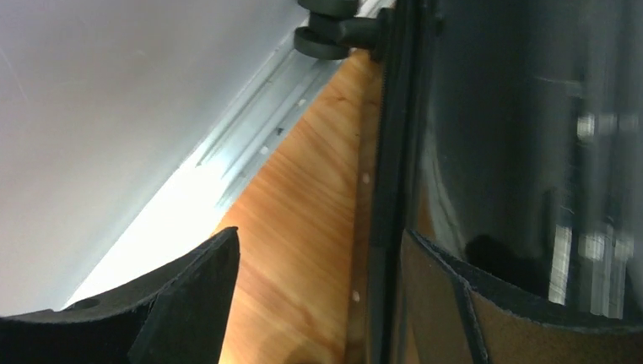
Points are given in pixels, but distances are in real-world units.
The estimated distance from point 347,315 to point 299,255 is 0.068 m.
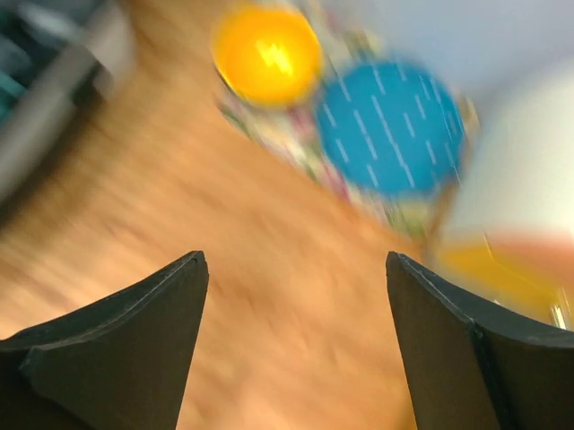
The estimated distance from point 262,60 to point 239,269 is 0.242 m.
